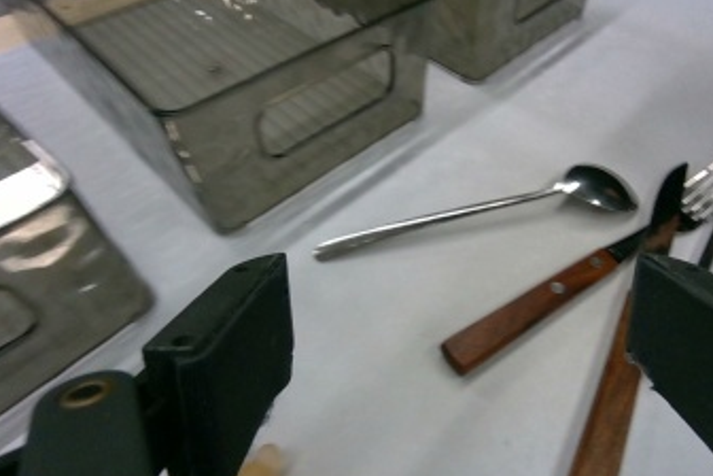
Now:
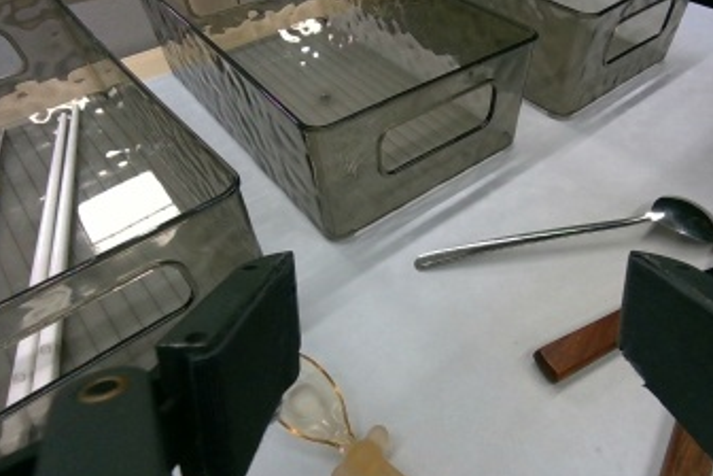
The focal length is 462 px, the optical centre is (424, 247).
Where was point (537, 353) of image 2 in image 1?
[444, 345]
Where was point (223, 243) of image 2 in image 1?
[66, 257]
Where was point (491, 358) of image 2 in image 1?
[396, 353]
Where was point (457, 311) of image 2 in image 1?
[360, 304]
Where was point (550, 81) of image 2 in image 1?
[461, 43]
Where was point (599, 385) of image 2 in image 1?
[509, 373]
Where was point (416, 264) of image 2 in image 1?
[316, 255]
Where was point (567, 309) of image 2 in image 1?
[477, 293]
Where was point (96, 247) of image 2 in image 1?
out of view
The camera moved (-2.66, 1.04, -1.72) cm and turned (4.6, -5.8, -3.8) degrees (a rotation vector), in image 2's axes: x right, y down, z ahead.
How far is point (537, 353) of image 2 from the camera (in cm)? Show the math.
Match in image 1: (444, 345)
Lens distortion: small
With the camera's turn undone = (444, 345) rotated by (-4.6, 5.8, 3.8) degrees = (484, 388)
Shift in x = 484 - 537 = -53 px
Pixels from centre = 484 - 424 = 60 px
Depth = (focal length · move right - pixels from centre · move ahead) / shift = (462 · (-2.66) - 60 · (-1.72)) / (-53) = (-1228.92 - (-103.2)) / (-53) = -1125.72 / (-53) = 21.2 cm
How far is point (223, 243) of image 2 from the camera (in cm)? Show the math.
Match in image 1: (66, 257)
Lens distortion: small
With the camera's turn undone = (66, 257) rotated by (-4.6, 5.8, 3.8) degrees = (134, 272)
Shift in x = 134 - 223 = -89 px
Pixels from centre = 134 - 424 = -290 px
Depth = (focal length · move right - pixels from centre · move ahead) / shift = (462 · (-2.66) - (-290) · (-1.72)) / (-89) = (-1228.92 - 498.8) / (-89) = -1727.72 / (-89) = 19.4 cm
